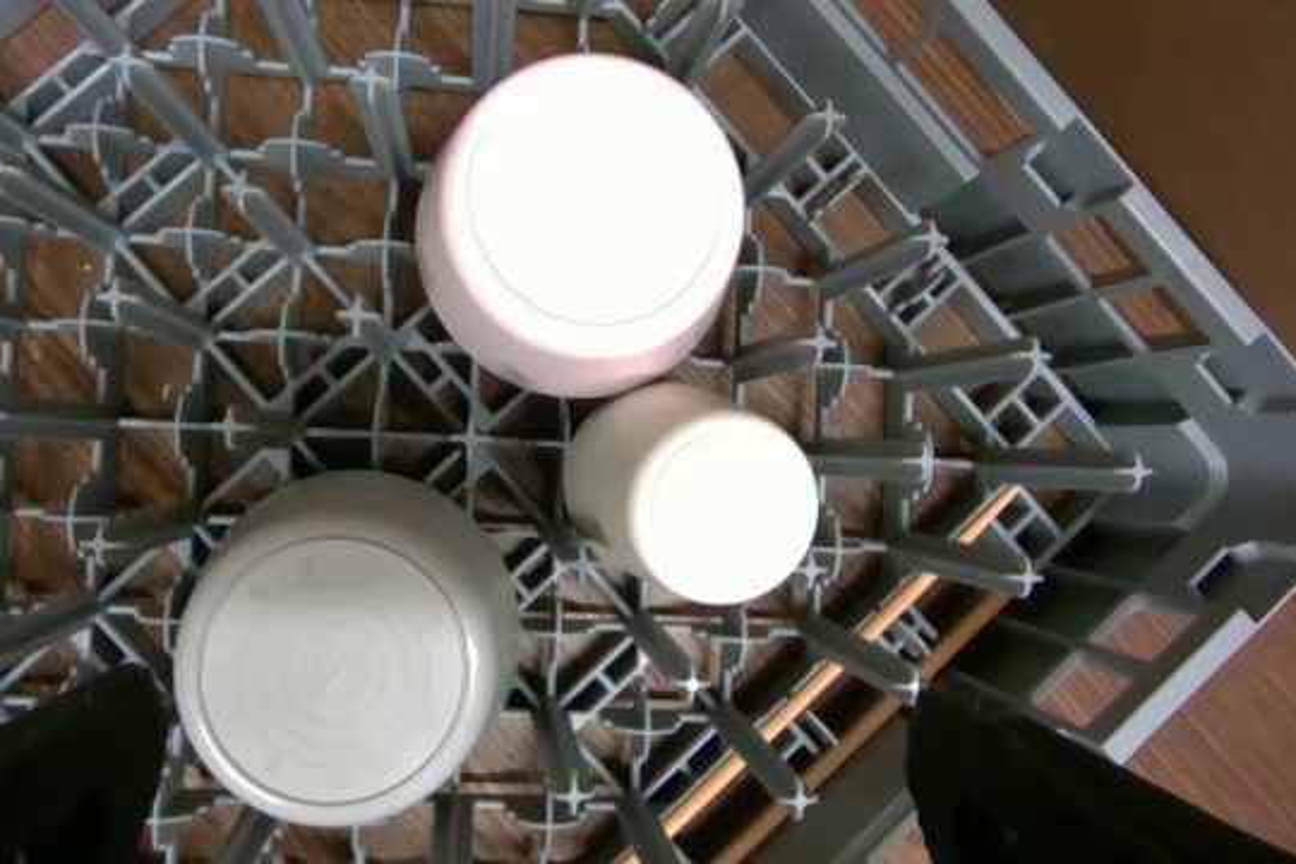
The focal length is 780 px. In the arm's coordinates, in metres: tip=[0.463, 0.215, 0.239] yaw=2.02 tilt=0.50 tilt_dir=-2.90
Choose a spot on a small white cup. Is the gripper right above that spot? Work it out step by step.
Small white cup: pixel (690, 478)
Going straight down, the gripper lands at: (481, 549)
Error right in the picture ≈ 0.056 m
Error up in the picture ≈ 0.025 m
Picture right, in the arm's axes = (cos(yaw), sin(yaw)) = (cos(2.02), sin(2.02)) = (-0.434, 0.901)
Picture up, in the arm's axes = (-sin(yaw), cos(yaw)) = (-0.901, -0.434)
Move = error right × picture right + error up × picture up = 0.056 × (-0.434, 0.901) + 0.025 × (-0.901, -0.434) = (-0.047, 0.040) m
Goal = tip + move = (0.463, 0.215) + (-0.047, 0.040) = (0.416, 0.255) m
Distance to move = √((-0.047)² + 0.040²) = 0.062 m
Lined up (within 0.02 m)? 0.062 ≥ 0.02, so no
